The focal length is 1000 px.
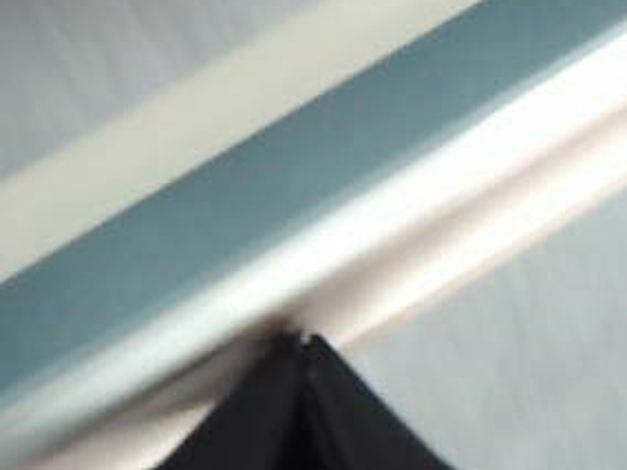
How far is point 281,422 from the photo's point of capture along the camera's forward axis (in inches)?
4.18

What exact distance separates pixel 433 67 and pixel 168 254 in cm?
4.1

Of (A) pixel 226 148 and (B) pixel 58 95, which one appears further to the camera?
(B) pixel 58 95

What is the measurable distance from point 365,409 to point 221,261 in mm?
25

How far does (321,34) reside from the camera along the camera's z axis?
5.52 inches

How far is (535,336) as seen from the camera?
0.966ft

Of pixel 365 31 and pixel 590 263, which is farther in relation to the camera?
pixel 590 263

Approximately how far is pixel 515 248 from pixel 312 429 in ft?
0.17

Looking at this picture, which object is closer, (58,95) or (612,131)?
(612,131)

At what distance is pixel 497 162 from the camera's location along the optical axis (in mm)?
127

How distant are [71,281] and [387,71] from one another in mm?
48

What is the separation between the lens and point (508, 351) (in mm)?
294

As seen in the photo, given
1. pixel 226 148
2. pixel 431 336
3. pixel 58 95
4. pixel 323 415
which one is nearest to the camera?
pixel 323 415

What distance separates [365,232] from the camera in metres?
0.12

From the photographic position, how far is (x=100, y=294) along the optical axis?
0.12m

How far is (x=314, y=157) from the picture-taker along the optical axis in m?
0.12

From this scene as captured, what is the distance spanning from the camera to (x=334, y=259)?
0.12 m

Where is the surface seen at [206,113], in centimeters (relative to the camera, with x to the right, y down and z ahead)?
(-1.5, -1.7, 13.7)

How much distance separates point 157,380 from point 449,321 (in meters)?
0.18

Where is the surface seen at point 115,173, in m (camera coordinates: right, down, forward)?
(-0.027, -0.008, 0.135)

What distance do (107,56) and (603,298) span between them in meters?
0.16

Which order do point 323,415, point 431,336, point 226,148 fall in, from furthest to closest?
point 431,336, point 226,148, point 323,415

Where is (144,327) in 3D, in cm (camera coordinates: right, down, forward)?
(-1.9, 1.1, 11.6)
